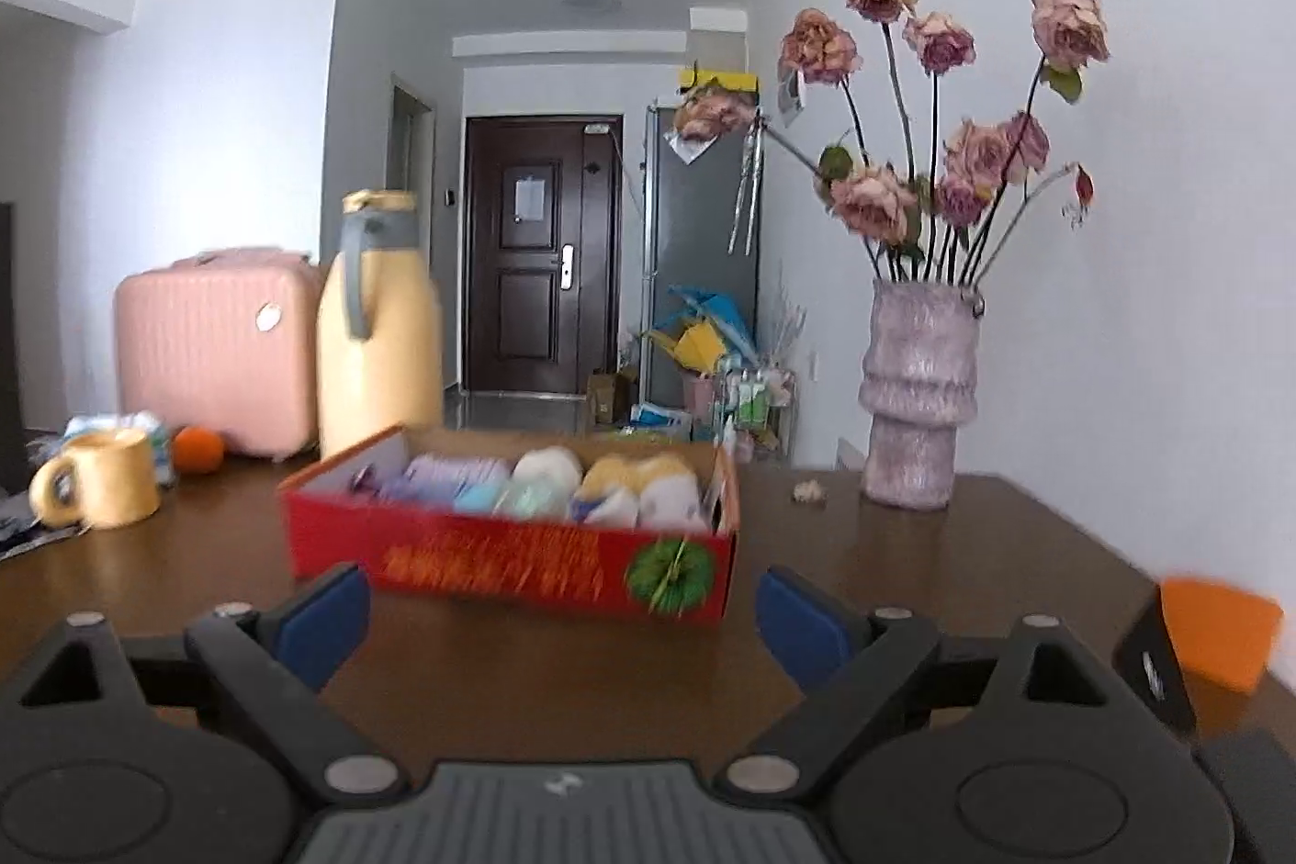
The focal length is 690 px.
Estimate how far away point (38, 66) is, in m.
2.770
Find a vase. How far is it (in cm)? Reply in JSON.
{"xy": [918, 386], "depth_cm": 63.2}
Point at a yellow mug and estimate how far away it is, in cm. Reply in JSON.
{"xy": [107, 465], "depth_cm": 52.6}
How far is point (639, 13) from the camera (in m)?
3.780
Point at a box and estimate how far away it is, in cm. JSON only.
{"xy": [622, 573], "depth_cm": 43.4}
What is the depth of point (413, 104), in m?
3.872
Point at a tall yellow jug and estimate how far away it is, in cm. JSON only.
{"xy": [377, 308], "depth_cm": 66.6}
